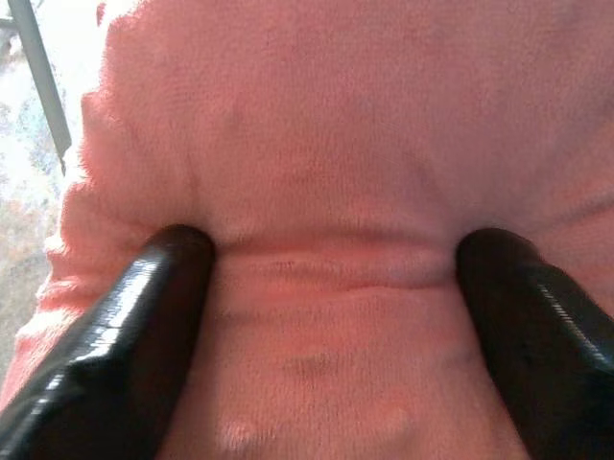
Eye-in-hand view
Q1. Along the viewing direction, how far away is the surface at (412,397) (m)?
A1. It's roughly 0.076 m from the lens.

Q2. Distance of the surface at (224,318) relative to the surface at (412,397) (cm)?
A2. About 4.3 cm, straight-line.

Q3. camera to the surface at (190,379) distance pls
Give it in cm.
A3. 8.3 cm or so.

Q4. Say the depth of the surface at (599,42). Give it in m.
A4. Around 0.079 m.

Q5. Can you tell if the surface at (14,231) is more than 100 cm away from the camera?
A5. No

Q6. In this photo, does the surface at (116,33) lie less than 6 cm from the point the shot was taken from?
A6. No

